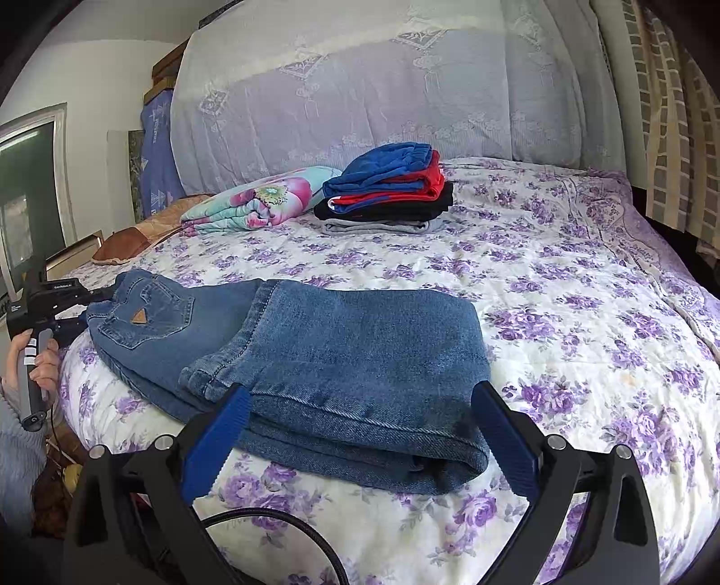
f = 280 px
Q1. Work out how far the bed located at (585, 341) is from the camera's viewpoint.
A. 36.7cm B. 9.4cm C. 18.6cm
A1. C

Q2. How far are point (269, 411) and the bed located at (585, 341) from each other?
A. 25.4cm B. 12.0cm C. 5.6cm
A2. A

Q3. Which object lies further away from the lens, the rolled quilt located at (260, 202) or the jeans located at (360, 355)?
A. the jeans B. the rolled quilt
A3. B

